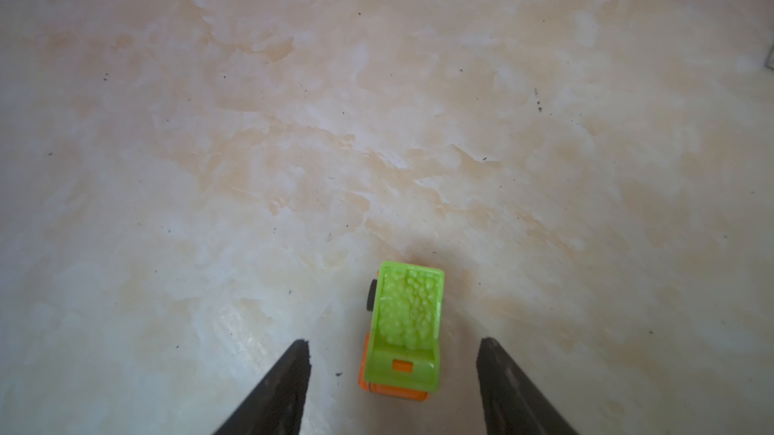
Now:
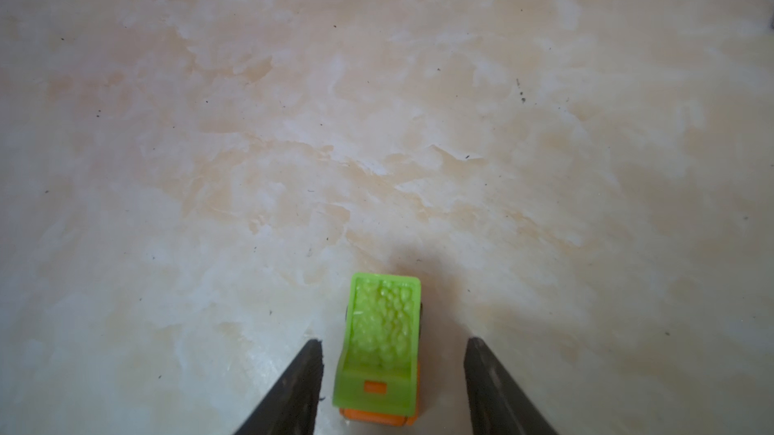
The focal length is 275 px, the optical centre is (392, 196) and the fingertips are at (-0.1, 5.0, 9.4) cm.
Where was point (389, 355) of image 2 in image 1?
[413, 338]
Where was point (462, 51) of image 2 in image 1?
[484, 54]
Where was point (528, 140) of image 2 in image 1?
[542, 148]
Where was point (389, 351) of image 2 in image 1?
[413, 334]
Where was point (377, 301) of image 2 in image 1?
[404, 289]
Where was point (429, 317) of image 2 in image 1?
[445, 306]
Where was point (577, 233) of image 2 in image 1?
[580, 239]
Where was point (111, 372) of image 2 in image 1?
[126, 340]
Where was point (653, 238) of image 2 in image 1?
[647, 248]
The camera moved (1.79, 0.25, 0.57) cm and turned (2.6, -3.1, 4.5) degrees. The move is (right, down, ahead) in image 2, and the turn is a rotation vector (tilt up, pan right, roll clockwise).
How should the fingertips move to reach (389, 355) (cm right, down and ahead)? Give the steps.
Match in image 1: (413, 338)
Lens distortion: small
Without the rotation = (413, 338) rotated by (-2.6, 3.1, -4.5) degrees = (441, 352)
Parallax in x = 441 - 389 = 52 px
Pixels from centre = 441 - 392 = 49 px
Depth = (focal length × move right - pixels from centre × move ahead) / parallax = (275 × 1.79 - 49 × 0.57) / 52 = (492.25 - 27.93) / 52 = 464.32 / 52 = 8.9 cm
Right of the camera ≈ -0.1 cm
Down from the camera ≈ 4.9 cm
Offset = (right, down, depth) - fingertips = (-0.1, 4.9, 8.9) - (-0.1, 5.0, 9.4) = (0.0, -0.1, -0.5) cm
Between the fingers? yes
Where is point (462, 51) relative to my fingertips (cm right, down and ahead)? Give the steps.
Match in image 1: (484, 54)
Lens distortion: small
Without the rotation = (484, 54) rotated by (-2.6, 3.1, -4.5) degrees = (488, 60)
Parallax in x = 488 - 462 = 26 px
Pixels from centre = 488 - 392 = 96 px
Depth = (focal length × move right - pixels from centre × move ahead) / parallax = (275 × 1.79 - 96 × 0.57) / 26 = (492.25 - 54.72) / 26 = 437.53 / 26 = 16.8 cm
Right of the camera ≈ 4.3 cm
Down from the camera ≈ -8.3 cm
Offset = (right, down, depth) - fingertips = (4.3, -8.3, 16.8) - (-0.1, 5.0, 9.4) = (4.4, -13.3, 7.4) cm
Between the fingers? no
